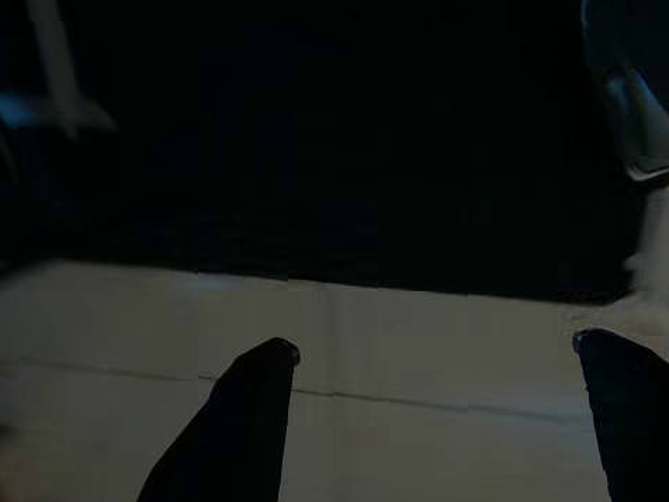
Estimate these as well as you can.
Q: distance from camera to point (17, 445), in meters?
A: 0.904 m.
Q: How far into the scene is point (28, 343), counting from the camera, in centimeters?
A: 82.9 cm.
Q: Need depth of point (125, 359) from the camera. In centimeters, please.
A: 80.3 cm.
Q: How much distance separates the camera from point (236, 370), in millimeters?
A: 95 mm.
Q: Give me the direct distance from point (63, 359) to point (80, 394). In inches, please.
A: 2.3 in.
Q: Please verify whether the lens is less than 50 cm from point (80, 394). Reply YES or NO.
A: NO.
